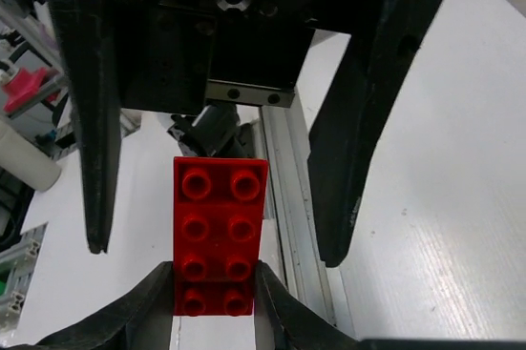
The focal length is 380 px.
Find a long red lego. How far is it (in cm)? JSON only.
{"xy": [219, 192], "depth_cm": 12.9}
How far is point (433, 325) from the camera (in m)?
0.342
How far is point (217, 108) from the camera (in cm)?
47.3
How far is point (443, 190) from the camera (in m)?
0.406
